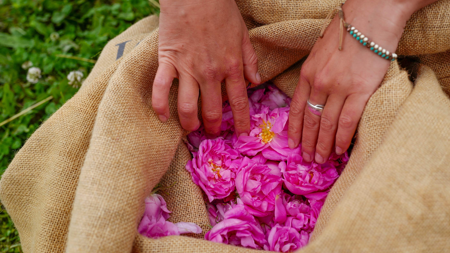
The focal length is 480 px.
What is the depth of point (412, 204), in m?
0.348
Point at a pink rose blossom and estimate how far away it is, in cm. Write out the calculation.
Location: (267, 136)
Endpoints: (238, 151), (287, 125)
Apparent size = √((287 − 238)² + (151 − 125)²) = 55 px
Real size ≈ 5.3 cm
Depth = focal length × real size ÷ apparent size = 480 × 5.3 ÷ 55 = 46.3 cm
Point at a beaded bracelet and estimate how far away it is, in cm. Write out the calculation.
Location: (356, 35)
Endpoints: (326, 16), (395, 59)
Apparent size = √((395 − 326)² + (59 − 16)²) = 81 px
Real size ≈ 6.7 cm
Depth = focal length × real size ÷ apparent size = 480 × 6.7 ÷ 81 = 39.7 cm
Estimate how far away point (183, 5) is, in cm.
40.7
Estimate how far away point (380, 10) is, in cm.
39.4
